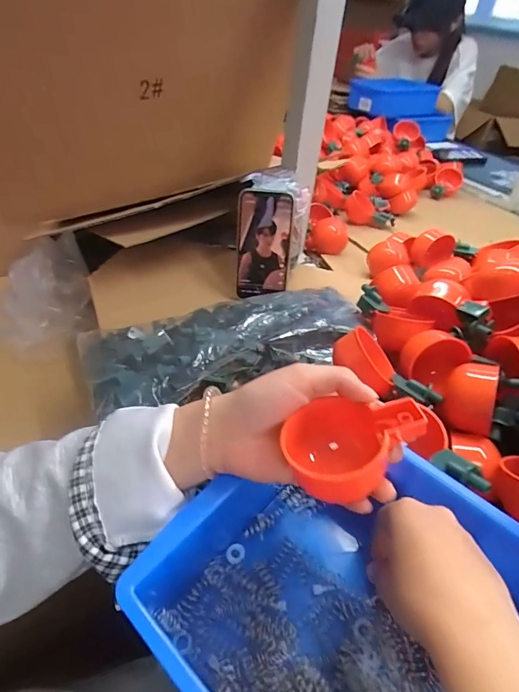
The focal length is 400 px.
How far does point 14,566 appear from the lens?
0.850 feet

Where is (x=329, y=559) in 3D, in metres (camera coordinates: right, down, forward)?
(0.054, 0.166, 0.308)

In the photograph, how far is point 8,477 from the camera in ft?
0.89

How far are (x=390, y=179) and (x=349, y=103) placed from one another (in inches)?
25.32

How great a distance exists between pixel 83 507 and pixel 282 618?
0.513ft

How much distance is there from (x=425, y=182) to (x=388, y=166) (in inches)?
5.57

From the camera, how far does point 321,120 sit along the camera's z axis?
55.8 centimetres

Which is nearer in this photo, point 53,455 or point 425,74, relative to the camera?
point 53,455

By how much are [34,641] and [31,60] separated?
67.1 cm

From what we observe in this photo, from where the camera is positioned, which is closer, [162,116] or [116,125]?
[116,125]

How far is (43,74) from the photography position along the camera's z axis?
380mm

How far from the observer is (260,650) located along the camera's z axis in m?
0.26

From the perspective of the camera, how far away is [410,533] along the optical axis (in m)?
0.24

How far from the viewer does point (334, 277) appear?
634 mm

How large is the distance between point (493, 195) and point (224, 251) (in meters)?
0.76

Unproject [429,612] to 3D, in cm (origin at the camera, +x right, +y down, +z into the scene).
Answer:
(8.6, 13.4, 19.9)

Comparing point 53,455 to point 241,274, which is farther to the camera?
point 241,274

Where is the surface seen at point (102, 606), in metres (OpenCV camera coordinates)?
(-0.220, 0.366, 0.554)

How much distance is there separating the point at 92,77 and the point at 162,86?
0.18m

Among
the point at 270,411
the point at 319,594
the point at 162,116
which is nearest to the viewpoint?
the point at 270,411

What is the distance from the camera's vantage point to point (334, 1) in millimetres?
466

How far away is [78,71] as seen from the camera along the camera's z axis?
36.6 centimetres

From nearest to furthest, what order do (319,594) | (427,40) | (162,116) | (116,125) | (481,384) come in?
(319,594)
(481,384)
(116,125)
(162,116)
(427,40)
